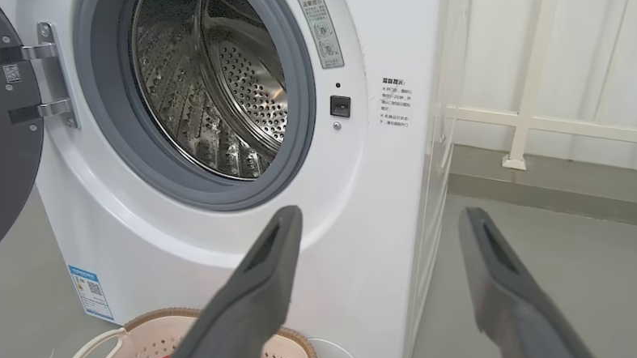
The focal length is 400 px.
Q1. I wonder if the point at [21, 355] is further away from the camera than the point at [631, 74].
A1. No

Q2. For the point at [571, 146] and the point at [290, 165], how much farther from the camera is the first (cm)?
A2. 78.0

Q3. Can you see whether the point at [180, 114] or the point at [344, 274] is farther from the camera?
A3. point at [180, 114]

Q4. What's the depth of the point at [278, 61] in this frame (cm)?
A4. 82.1

